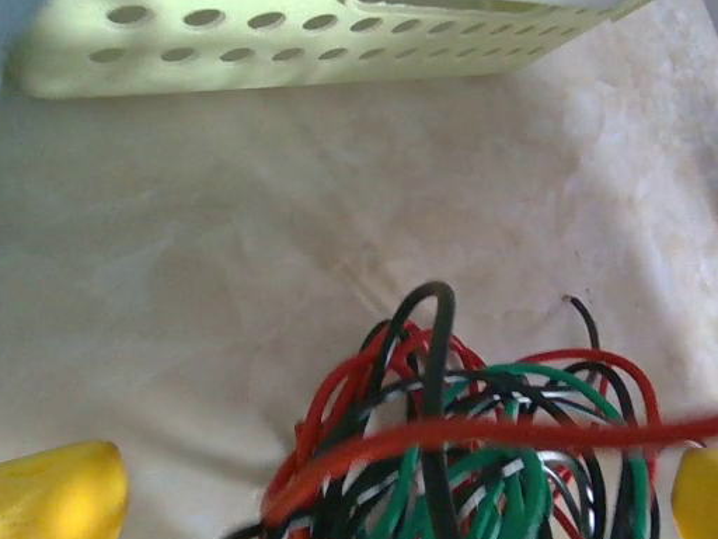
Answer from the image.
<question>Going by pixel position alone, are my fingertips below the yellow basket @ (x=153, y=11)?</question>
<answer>yes</answer>
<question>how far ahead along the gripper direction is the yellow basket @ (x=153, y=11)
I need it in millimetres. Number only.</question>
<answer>43</answer>
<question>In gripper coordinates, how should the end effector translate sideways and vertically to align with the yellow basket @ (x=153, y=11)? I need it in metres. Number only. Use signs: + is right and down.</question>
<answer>[-0.046, -0.071]</answer>
